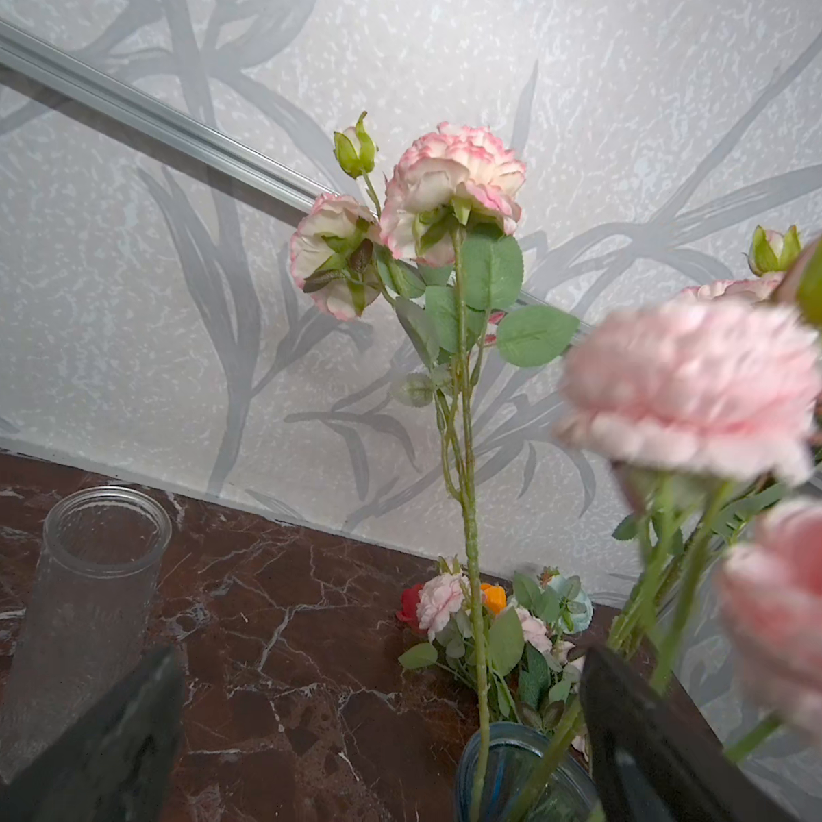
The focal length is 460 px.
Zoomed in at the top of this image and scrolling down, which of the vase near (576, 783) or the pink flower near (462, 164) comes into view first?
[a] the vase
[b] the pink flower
[b]
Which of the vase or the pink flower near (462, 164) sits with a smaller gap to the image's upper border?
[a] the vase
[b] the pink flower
[b]
